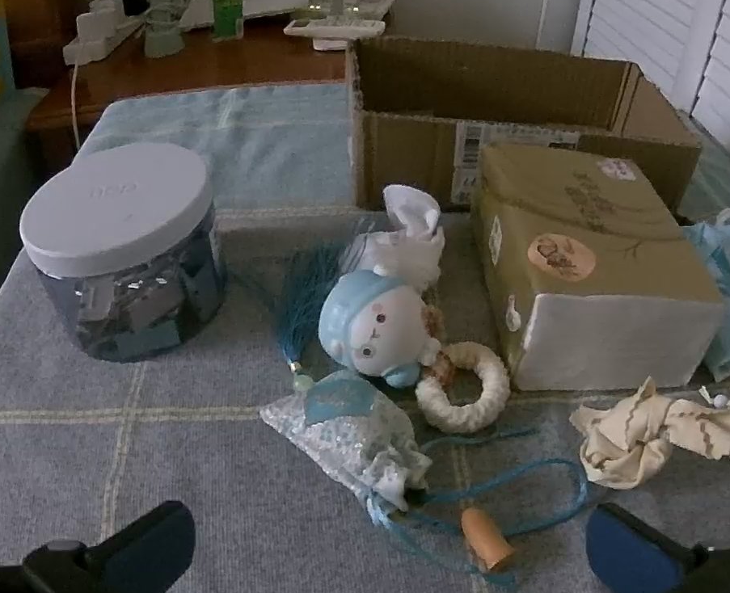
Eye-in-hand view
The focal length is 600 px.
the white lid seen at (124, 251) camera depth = 24.1 cm
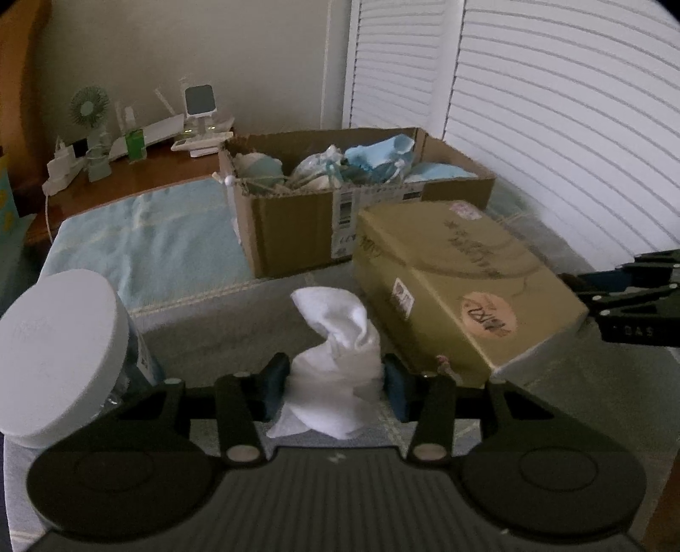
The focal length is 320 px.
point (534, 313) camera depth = 13.4 cm
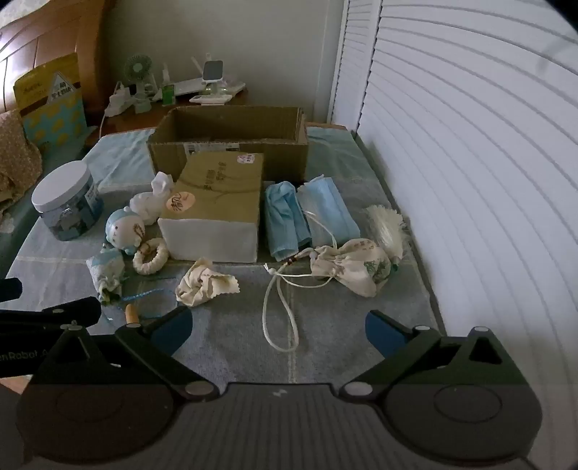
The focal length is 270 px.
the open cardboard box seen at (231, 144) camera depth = 32.2 cm
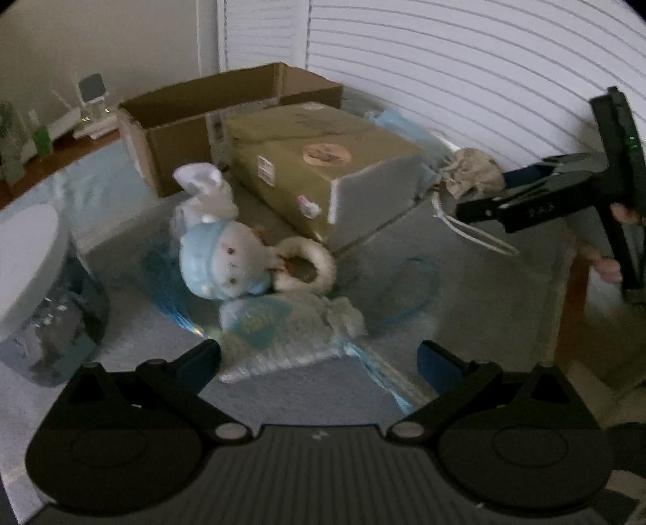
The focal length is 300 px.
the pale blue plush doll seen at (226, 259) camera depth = 14.4 cm
